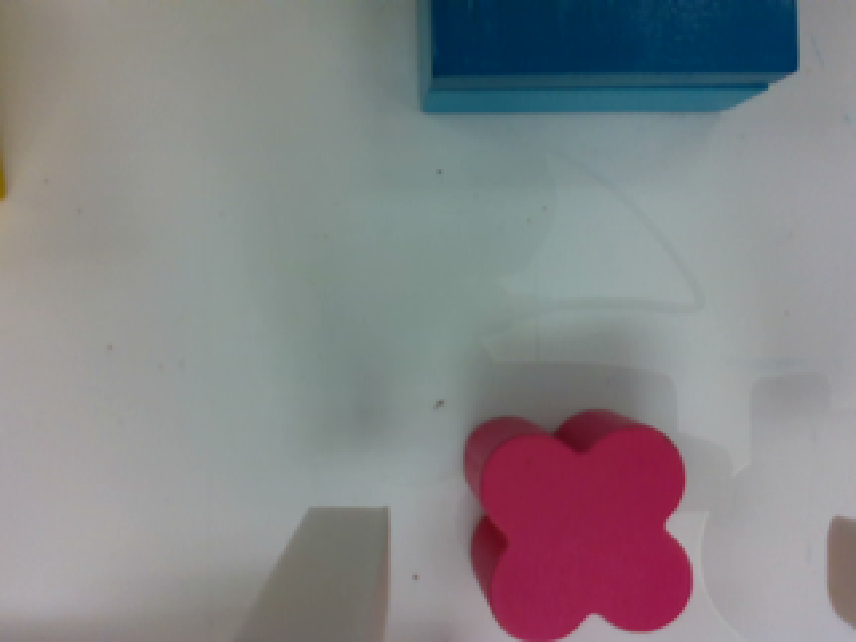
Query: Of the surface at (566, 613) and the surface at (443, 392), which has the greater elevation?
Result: surface at (566, 613)
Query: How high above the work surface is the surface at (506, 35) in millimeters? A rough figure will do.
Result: 28
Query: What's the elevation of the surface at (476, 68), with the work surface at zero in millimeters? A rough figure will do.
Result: 27
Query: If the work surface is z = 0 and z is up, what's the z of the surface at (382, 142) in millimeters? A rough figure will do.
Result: 0
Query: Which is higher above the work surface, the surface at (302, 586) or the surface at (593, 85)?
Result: surface at (302, 586)
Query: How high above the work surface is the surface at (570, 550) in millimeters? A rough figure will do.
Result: 23
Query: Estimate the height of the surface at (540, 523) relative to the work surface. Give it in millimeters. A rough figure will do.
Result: 23
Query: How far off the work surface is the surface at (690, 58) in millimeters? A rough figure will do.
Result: 28
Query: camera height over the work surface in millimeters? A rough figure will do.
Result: 167
